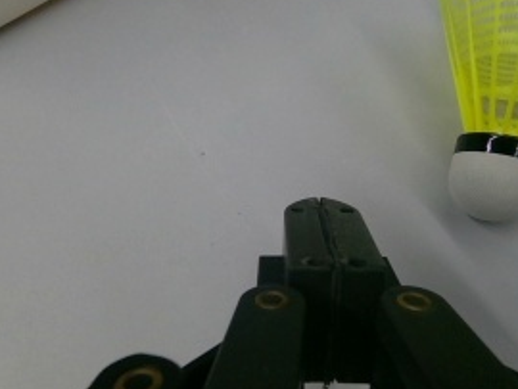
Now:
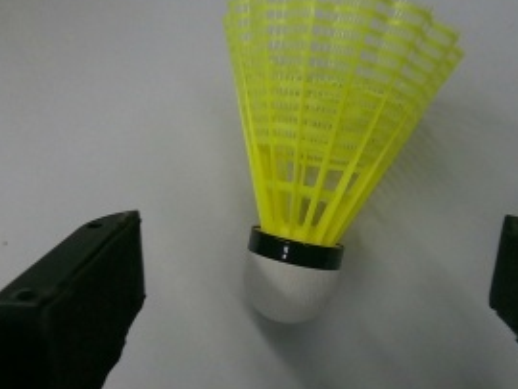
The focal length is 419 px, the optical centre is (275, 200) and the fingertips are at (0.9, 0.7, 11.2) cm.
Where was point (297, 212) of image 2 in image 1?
[512, 113]
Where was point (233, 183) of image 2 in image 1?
[418, 113]
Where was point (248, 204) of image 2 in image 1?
[433, 131]
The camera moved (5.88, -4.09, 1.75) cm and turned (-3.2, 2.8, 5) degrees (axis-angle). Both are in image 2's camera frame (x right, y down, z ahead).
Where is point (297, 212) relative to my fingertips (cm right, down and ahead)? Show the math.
Match in image 1: (512, 113)
Lens distortion: small
Corrected for the turn = (512, 113) rotated by (3.2, -2.8, -5) degrees = (480, 72)
Shift in x = 480 − 297 = 183 px
Pixels from centre = 480 − 275 = 205 px
Depth = (focal length × move right − pixels from centre × move ahead) / shift = (419 × 5.88 − 205 × 1.75) / 183 = (2463.72 − 358.75) / 183 = 2104.97 / 183 = 11.5 cm
Right of the camera = (x − centre x) × depth / focal length = (297 − 275) × 11.5 / 419 = 0.6 cm
Down from the camera = (y − centre y) × depth / focal length = (212 − 200) × 11.5 / 419 = 0.3 cm
From the fingertips = (right, down, depth) − fingertips = (0.6, 0.3, 11.5) − (0.9, 0.7, 11.2) = (-0.3, -0.4, 0.3) cm
Between the fingers? yes
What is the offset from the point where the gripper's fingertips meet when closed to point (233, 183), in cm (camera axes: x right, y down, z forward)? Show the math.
Match in image 1: (418, 113)
Lens distortion: small
Corrected for the turn = (418, 113) rotated by (3.2, -2.8, -5) degrees = (388, 78)
Shift in x = 388 − 233 = 155 px
Pixels from centre = 388 − 275 = 113 px
Depth = (focal length × move right − pixels from centre × move ahead) / shift = (419 × 5.88 − 113 × 1.75) / 155 = (2463.72 − 197.75) / 155 = 2265.97 / 155 = 14.6 cm
Right of the camera = (x − centre x) × depth / focal length = (233 − 275) × 14.6 / 419 = -1.5 cm
Down from the camera = (y − centre y) × depth / focal length = (183 − 200) × 14.6 / 419 = -0.6 cm
From the fingertips = (right, down, depth) − fingertips = (-1.5, -0.6, 14.6) − (0.9, 0.7, 11.2) = (-2.4, -1.3, 3.4) cm
Between the fingers? no
